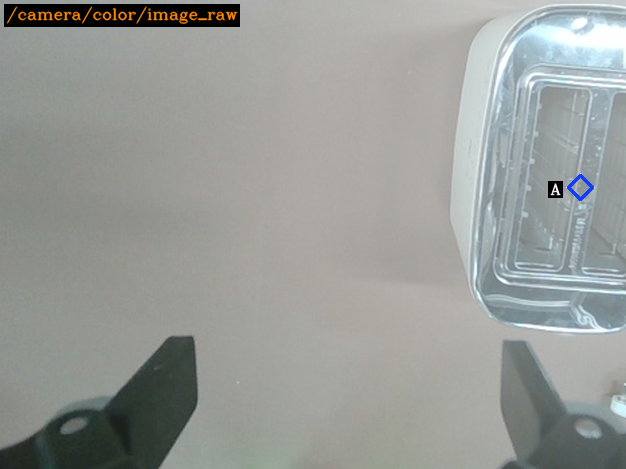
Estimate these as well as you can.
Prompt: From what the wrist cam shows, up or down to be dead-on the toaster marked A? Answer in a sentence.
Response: For the jaws to point directly at the toaster marked A, the camera frame direction is up.

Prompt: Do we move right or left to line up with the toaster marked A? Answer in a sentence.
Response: To line up with the toaster marked A, the gripper must shift right.

